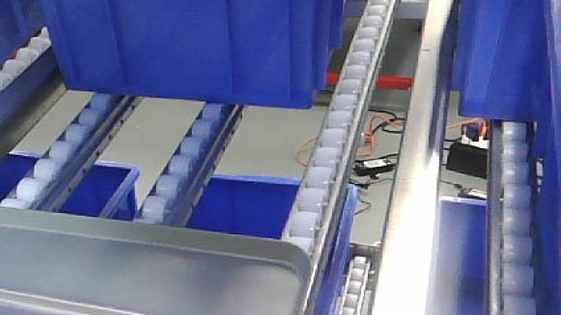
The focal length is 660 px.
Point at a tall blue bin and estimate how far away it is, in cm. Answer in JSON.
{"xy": [218, 28], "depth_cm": 67.9}
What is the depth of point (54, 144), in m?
0.693
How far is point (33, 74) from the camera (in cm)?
76.5
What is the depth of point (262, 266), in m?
0.513
